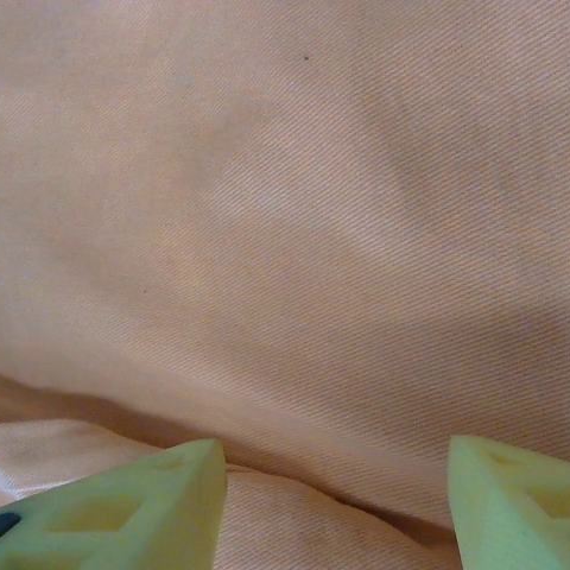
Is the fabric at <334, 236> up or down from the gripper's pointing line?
Move up.

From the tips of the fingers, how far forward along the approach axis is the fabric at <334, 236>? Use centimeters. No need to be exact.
8 cm along the approach axis.

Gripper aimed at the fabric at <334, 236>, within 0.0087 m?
no

